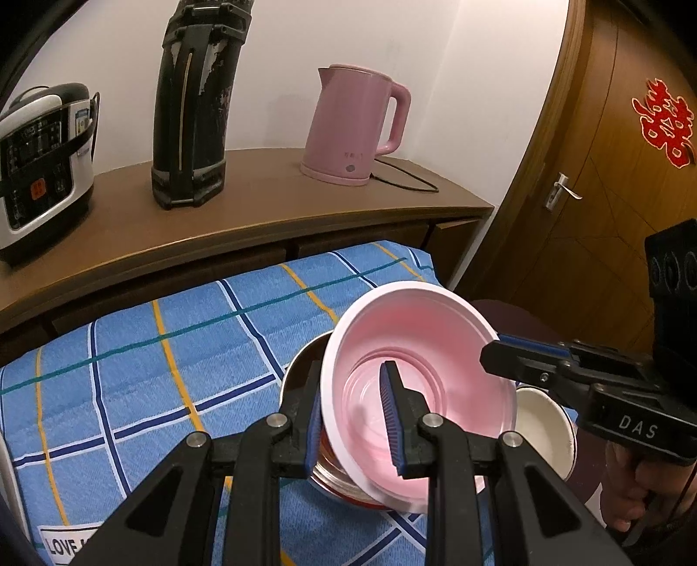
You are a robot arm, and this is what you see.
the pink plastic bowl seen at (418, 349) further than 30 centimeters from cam no
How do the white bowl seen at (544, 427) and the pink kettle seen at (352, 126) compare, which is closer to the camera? the white bowl
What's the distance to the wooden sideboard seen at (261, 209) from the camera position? about 31.5 centimeters
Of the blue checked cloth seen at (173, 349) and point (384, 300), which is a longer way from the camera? the blue checked cloth seen at (173, 349)
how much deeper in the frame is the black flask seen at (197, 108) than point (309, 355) about 3.6 centimeters
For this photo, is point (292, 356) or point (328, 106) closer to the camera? point (292, 356)
